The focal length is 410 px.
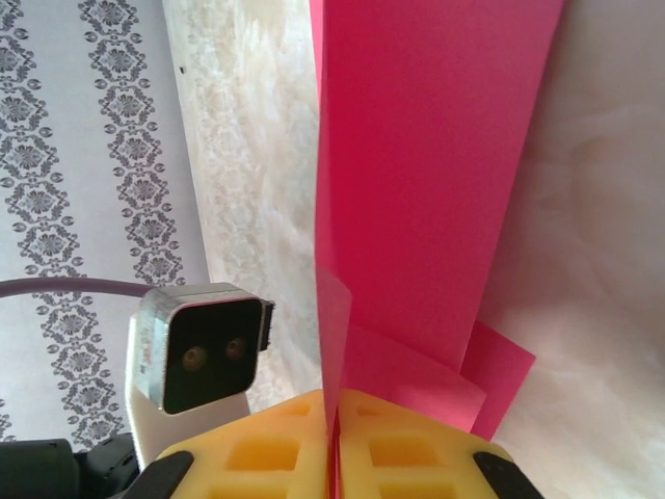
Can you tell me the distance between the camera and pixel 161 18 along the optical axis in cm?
54.0

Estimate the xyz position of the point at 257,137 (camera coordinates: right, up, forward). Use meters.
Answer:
(-0.052, 0.080, 0.279)

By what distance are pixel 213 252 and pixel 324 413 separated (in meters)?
0.486

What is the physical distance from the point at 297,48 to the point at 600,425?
0.622 ft

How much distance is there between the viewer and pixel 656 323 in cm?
7.8

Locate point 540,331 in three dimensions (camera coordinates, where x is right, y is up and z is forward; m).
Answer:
(0.053, -0.019, 0.103)

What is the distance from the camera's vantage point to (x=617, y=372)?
0.087 meters

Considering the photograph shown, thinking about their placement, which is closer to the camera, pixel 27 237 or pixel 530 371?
pixel 530 371

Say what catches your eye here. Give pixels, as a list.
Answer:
- purple cable [62,286]

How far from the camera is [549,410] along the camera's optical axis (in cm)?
10.5

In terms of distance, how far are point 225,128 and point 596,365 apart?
1.080 feet

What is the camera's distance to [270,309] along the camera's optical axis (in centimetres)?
15.7

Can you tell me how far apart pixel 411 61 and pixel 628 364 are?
0.296ft

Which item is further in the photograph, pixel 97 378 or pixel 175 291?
pixel 97 378

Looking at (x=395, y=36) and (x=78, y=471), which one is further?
(x=78, y=471)

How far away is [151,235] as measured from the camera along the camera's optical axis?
598mm

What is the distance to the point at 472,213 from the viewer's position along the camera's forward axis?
0.111 meters

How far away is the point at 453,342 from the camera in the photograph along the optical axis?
12.3cm
